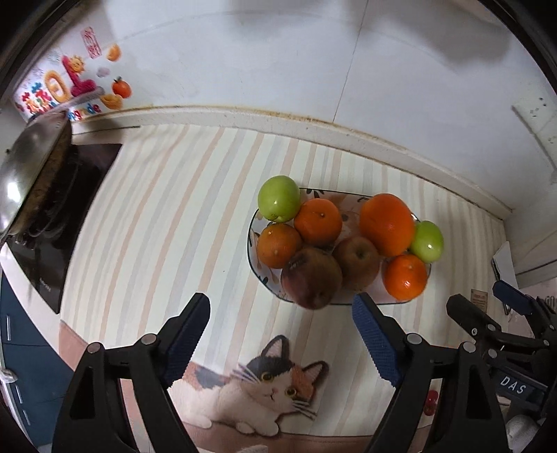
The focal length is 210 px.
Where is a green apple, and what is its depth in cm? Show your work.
Pixel: (279, 203)
Endpoints: (279, 175), (279, 222)
Size in pixels = 222 - 175 = 47 px
True size: about 5.6 cm
Depth = focal length * true size / size in pixels = 210 * 5.6 / 47 = 25.0 cm
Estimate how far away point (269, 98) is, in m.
0.301
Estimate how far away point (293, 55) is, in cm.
21.5
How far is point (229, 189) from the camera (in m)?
0.324
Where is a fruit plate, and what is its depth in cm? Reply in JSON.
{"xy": [348, 203], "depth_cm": 30.2}
